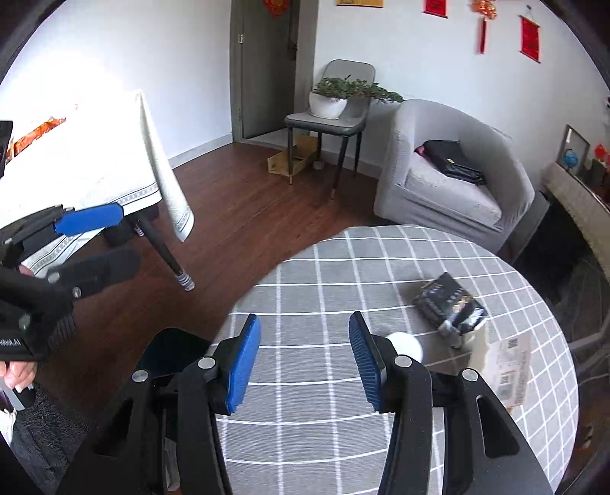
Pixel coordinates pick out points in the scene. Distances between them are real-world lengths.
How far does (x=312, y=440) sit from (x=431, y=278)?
21.3 centimetres

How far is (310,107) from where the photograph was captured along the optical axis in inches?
46.93

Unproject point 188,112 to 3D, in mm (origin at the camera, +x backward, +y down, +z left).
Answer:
(-1520, -1214, 978)

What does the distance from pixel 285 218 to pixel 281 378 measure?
3.479ft

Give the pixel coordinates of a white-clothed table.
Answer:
(95,167)

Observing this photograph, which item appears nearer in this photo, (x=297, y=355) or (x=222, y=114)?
(x=297, y=355)

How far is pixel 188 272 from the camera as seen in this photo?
89.8cm

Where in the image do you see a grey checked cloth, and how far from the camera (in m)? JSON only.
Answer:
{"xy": [324, 266], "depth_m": 0.249}

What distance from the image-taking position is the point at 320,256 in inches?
10.19

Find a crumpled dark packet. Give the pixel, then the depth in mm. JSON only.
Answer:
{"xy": [450, 304], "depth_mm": 192}

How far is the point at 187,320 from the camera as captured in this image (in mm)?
742

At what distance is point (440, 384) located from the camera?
0.064 meters

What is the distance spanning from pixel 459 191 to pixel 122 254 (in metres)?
1.062

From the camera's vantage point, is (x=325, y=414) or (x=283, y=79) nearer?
(x=325, y=414)

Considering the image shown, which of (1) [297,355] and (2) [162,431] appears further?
(1) [297,355]

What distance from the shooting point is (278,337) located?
0.625ft

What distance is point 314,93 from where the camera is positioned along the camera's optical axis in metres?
1.088

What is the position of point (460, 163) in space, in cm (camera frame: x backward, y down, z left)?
(-89.4, -45.5, -76.4)

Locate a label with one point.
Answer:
(507, 365)

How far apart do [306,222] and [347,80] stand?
98.0cm

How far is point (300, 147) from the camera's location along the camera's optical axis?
1.649 metres
